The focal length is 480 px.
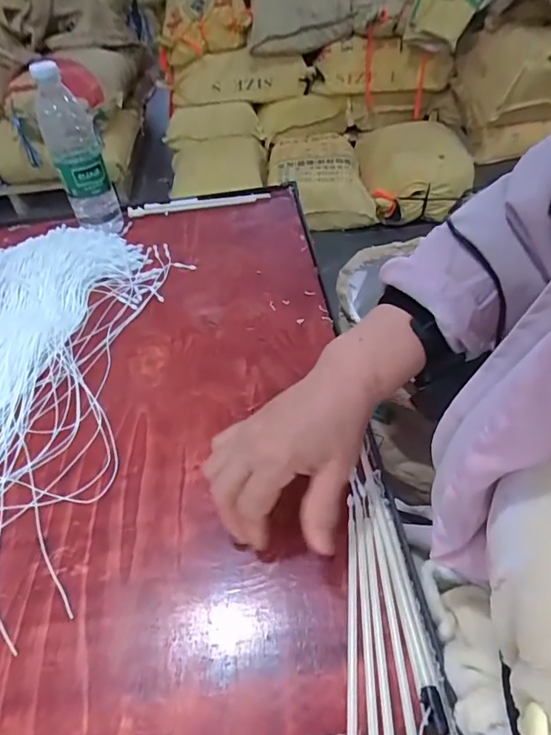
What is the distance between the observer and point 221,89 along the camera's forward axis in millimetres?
2464

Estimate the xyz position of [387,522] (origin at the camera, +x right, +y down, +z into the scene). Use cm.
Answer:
(8.5, 11.8, 36.3)

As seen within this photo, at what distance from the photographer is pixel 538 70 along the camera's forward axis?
1717 mm

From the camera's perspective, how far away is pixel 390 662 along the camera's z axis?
0.301 m

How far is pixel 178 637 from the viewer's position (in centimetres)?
32.6

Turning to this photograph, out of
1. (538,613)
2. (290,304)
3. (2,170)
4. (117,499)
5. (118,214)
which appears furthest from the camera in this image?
(2,170)

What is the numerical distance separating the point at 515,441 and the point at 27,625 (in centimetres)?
34.1

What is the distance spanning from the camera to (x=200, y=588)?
1.151ft

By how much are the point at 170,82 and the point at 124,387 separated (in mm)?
2394

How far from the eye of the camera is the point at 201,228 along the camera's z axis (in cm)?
68.5

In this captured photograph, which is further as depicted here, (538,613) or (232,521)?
(232,521)

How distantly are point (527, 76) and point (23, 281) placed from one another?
6.269 feet

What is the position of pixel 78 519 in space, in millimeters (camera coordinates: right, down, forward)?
(-161, 125, 391)

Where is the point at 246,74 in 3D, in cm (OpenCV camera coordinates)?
(-14.6, -146.6, 239.5)

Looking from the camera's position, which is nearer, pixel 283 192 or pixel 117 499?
pixel 117 499

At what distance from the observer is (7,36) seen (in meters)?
2.095

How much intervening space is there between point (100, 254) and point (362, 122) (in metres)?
2.054

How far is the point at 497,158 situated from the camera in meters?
1.919

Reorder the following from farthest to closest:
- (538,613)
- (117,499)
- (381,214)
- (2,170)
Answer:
(2,170), (381,214), (117,499), (538,613)

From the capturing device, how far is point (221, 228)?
683 mm

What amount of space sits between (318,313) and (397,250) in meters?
0.292

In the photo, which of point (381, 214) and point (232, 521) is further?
point (381, 214)

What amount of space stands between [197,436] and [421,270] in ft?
0.783
